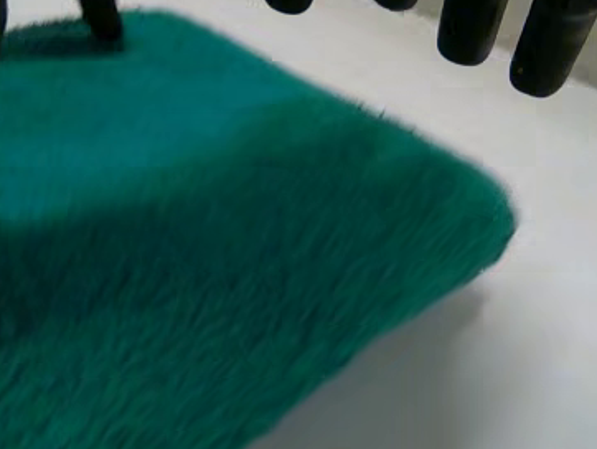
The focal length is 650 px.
(1) How far is the spot at pixel (551, 297) to the spot at pixel (411, 327)? (Unit: mm)
Solution: 74 millimeters
(2) How far is the spot at pixel (515, 411) to the spot at pixel (431, 73)? (Unit: mm)
Solution: 355 millimeters
(3) How far is the spot at pixel (370, 416) to the spot at pixel (568, 248)? (Unit: mm)
Solution: 164 millimeters
(4) Now determine: the spot at pixel (370, 416) or the spot at pixel (551, 297), which is farther from the camera?
Solution: the spot at pixel (551, 297)
